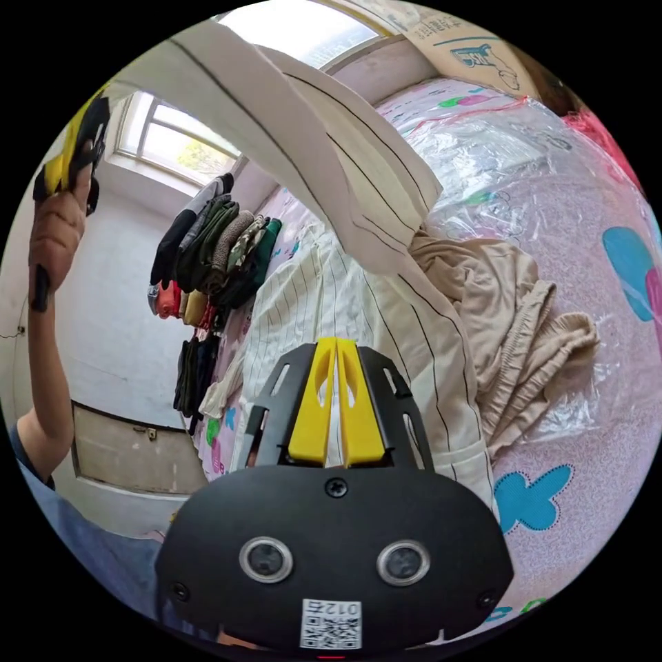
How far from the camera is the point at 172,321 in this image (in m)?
1.86

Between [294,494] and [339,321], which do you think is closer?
[294,494]

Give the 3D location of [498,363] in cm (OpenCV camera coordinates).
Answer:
(15.4, 2.5, 14.0)

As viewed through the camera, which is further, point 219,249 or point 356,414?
point 219,249

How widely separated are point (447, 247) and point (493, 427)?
0.22m

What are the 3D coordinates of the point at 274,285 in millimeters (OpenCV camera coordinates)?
(-168, -145, 529)

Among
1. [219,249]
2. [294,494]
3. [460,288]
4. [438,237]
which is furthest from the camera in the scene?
[219,249]

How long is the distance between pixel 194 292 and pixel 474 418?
48.55 inches

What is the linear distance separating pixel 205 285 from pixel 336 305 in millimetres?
619

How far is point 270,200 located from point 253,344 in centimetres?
169.5

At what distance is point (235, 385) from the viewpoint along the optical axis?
609 millimetres

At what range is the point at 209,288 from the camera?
2.248 ft

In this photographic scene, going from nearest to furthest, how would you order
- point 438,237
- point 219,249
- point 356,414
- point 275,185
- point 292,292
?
point 356,414, point 438,237, point 292,292, point 219,249, point 275,185

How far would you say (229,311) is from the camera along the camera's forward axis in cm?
99.4

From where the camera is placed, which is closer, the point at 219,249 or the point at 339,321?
the point at 339,321

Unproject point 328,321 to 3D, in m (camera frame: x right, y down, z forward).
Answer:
(-0.008, -0.030, 0.373)

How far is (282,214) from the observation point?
94.8cm

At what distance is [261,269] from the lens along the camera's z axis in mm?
718

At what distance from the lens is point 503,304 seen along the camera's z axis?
0.475 feet

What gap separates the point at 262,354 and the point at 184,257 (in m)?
0.46

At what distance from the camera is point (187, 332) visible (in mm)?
2020

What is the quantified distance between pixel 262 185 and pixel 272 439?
7.842 feet

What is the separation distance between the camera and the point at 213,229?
0.57 metres
